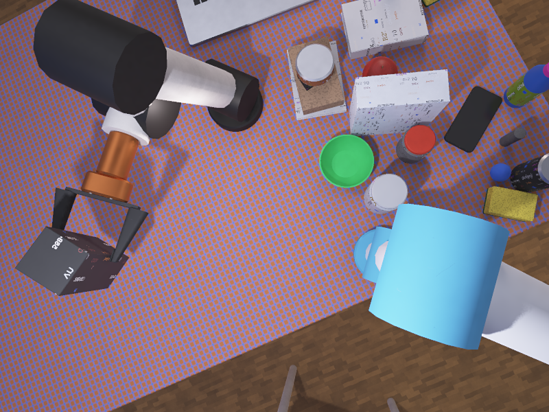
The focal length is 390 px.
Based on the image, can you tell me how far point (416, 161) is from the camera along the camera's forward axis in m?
0.859

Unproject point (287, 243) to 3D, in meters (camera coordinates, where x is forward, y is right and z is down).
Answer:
(0.917, 0.032, 0.088)

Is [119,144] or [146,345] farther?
[146,345]

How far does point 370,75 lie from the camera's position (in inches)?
33.77

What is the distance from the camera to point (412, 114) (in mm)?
767

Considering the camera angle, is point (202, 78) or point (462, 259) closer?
point (462, 259)

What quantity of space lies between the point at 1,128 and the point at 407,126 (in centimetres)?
104.6

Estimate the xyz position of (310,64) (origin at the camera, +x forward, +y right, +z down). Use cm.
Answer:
(83.6, 7.8, -30.4)

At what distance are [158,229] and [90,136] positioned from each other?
1.005 feet

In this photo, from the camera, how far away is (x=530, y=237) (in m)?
1.430

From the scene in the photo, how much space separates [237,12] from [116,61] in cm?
64.4

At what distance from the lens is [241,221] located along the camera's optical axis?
936mm

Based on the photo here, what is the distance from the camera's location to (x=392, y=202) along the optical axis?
2.483 ft

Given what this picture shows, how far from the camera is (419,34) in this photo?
880 millimetres

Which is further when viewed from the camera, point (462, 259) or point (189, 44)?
point (189, 44)

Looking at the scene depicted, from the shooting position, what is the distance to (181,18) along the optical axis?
0.988 meters

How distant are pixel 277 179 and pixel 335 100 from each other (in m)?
0.225

